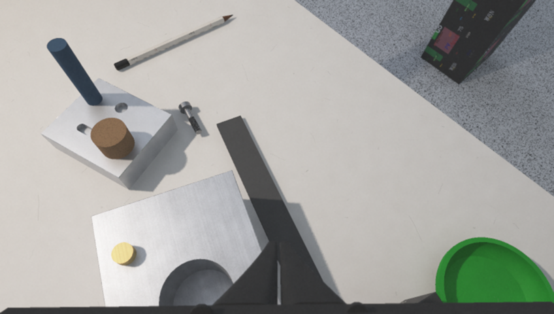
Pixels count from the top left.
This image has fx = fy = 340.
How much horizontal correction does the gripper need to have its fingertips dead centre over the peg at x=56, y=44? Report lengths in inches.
About 8.5in.
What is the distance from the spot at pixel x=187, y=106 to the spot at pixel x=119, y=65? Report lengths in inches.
About 3.4in.
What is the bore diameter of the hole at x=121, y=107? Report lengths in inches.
About 0.4in.
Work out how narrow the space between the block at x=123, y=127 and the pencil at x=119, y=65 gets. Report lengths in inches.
About 1.1in.
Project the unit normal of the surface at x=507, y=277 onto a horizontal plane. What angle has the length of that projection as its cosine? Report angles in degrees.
About 90°.
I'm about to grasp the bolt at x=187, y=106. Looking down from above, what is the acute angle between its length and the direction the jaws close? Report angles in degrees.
About 61°.
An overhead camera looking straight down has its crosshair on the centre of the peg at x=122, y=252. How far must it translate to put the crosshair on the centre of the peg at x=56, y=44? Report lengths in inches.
About 6.0in.
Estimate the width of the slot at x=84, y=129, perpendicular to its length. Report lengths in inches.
About 0.3in.
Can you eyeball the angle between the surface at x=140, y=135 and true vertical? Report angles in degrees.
About 90°.
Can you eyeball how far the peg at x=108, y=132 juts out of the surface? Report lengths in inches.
About 0.8in.
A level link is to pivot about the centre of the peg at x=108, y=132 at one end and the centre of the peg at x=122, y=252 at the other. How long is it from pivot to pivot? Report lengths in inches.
About 3.9in.
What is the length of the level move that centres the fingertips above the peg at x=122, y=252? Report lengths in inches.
About 3.5in.
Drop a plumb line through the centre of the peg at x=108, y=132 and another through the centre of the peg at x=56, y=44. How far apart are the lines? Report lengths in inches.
About 2.1in.
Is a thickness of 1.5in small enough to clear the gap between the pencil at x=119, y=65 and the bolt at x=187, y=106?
Yes.
